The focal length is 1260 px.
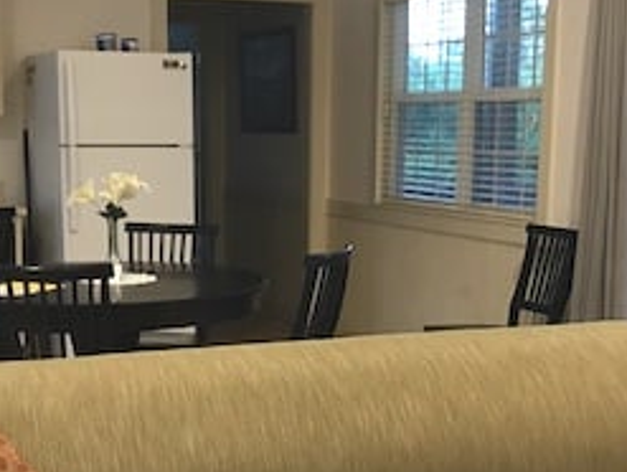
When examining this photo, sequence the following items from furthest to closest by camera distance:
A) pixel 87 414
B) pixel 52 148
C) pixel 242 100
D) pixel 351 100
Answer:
pixel 242 100 > pixel 351 100 > pixel 52 148 > pixel 87 414

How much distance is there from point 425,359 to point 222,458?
52cm

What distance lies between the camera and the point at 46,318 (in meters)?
3.68

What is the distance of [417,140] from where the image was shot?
6593mm

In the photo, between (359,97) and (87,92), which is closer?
(87,92)

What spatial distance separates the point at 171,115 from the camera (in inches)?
242

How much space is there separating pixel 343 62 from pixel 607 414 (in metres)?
4.86

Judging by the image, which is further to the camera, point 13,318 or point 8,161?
point 8,161

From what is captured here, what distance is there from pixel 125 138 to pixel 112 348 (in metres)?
2.31

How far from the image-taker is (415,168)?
21.7ft

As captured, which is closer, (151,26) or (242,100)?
(151,26)

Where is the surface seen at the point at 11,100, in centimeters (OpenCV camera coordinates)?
(-156, -69, 655)

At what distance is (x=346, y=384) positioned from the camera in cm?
248

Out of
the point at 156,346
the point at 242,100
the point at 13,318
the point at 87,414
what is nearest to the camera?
the point at 87,414

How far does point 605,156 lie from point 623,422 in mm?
2379

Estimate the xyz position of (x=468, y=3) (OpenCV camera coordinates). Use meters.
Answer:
(0.73, -1.10, 6.08)

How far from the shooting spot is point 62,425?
224cm

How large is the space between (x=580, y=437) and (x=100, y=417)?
3.31 feet

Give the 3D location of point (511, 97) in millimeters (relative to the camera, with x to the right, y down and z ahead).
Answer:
(895, -620, 5754)

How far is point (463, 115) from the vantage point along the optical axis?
614 cm

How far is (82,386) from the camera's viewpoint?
7.57 feet

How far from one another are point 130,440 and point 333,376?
44 cm

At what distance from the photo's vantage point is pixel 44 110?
244 inches
